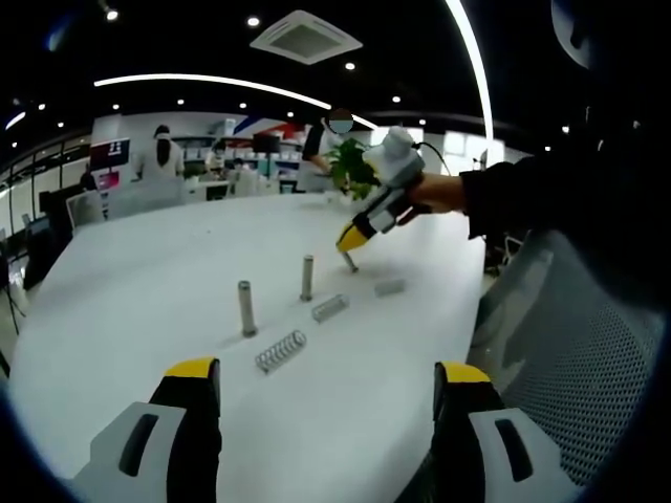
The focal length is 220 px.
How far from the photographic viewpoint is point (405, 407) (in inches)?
5.59

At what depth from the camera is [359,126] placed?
4.915 metres

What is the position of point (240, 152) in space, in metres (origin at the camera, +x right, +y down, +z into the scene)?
(-1.939, -2.219, 3.979)

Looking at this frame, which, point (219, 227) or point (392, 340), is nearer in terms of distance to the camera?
point (392, 340)

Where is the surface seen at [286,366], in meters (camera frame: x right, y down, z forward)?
(-0.041, 0.095, 0.177)

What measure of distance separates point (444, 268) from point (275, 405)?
0.410 meters

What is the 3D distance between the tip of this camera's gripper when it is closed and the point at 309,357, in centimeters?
8.5

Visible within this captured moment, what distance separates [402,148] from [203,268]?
35.7cm

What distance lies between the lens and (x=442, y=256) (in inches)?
19.95

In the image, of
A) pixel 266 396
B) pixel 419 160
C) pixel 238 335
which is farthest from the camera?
pixel 419 160

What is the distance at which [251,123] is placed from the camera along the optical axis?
4023 mm

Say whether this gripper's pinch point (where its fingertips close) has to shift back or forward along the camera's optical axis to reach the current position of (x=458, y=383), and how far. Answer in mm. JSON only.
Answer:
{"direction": "back", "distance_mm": 39}

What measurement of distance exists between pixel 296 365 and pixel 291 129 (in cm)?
559.8

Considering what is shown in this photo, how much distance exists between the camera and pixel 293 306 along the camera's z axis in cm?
26.5

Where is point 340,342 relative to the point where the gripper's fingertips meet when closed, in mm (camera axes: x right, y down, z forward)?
(4, 26, 98)

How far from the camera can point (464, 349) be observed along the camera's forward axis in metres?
0.206

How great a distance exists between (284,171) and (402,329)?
204.06 inches

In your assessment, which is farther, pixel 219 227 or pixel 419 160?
pixel 219 227

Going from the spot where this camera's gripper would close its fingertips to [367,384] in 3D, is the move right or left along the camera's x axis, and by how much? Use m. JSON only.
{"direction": "right", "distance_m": 0.026}

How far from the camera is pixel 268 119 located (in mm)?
4238

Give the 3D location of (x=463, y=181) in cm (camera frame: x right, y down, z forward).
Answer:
(18.6, -10.9, 26.3)

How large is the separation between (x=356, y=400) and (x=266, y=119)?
5453mm

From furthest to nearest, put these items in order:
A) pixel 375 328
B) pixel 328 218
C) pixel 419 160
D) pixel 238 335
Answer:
pixel 328 218, pixel 419 160, pixel 375 328, pixel 238 335

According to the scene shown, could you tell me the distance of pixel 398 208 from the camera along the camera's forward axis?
11.49 inches

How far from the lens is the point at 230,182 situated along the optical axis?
258.1 cm

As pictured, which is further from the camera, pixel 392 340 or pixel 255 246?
pixel 255 246

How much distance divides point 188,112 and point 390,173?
5.021 meters
